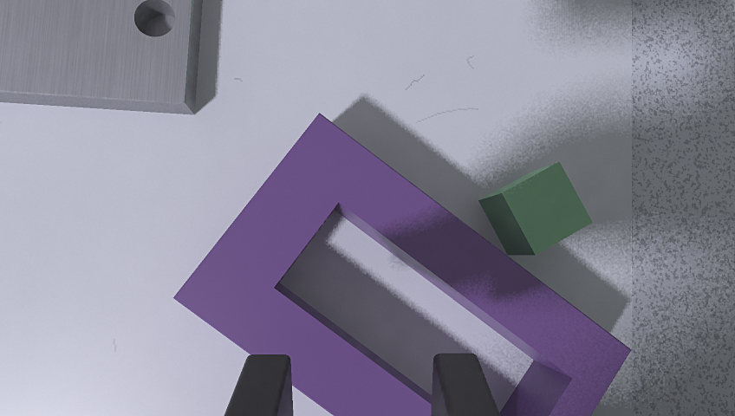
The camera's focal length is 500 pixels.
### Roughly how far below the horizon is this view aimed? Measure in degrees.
82 deg.

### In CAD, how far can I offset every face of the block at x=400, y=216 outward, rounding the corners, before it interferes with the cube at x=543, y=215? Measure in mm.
7 mm.

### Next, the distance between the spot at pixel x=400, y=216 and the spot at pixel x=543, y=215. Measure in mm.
49 mm.

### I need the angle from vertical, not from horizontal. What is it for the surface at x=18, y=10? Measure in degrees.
90 deg.

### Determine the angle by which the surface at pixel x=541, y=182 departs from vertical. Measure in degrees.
90 deg.

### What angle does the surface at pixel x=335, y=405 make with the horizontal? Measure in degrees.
0 deg.

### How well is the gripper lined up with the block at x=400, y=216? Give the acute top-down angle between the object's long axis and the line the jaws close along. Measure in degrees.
37 deg.

